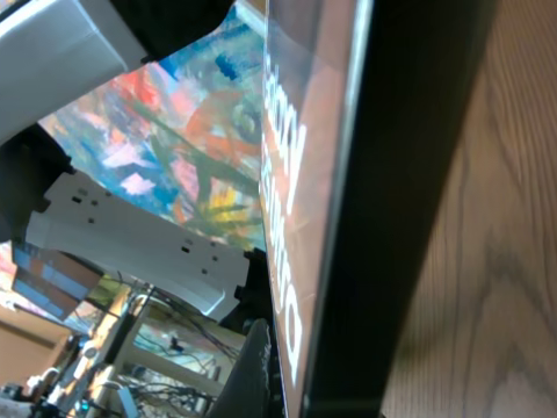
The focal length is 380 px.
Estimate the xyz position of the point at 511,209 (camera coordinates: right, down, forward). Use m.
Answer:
(0.229, 0.001, 0.370)

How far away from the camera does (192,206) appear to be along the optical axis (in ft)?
4.451

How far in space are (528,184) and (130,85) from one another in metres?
0.941

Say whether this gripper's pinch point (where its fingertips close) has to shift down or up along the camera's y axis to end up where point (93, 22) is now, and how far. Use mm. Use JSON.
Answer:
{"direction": "up", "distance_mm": 131}

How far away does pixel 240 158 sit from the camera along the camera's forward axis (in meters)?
1.106

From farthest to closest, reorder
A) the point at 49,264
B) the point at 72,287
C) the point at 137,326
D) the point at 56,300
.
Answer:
the point at 56,300 → the point at 72,287 → the point at 49,264 → the point at 137,326

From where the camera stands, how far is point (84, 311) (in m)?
2.723

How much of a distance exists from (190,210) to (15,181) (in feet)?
3.572

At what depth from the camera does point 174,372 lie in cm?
163.2

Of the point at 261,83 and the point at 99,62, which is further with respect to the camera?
the point at 261,83

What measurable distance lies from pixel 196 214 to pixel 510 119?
1.117 metres

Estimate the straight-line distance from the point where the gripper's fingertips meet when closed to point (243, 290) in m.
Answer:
0.281

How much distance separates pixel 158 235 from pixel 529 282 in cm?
32.9

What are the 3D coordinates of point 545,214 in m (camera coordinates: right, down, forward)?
(0.240, 0.005, 0.337)

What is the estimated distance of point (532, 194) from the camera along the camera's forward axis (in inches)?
14.15

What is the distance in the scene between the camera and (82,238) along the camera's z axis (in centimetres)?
31.9

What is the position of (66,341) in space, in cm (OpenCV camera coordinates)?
(-195.5, 122.6, 343.9)

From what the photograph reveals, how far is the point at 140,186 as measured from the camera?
1335mm

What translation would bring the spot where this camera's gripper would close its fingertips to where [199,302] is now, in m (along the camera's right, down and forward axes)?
(-0.075, 0.055, 0.264)

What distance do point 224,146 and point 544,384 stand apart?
0.939 meters

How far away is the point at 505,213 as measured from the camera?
373mm

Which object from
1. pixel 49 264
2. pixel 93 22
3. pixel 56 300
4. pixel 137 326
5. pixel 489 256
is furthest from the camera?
pixel 56 300

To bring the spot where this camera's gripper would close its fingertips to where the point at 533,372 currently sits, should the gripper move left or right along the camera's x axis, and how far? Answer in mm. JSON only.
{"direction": "right", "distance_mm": 192}

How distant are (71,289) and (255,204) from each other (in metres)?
1.180

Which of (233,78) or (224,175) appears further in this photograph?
(224,175)

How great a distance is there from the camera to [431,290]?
398 millimetres
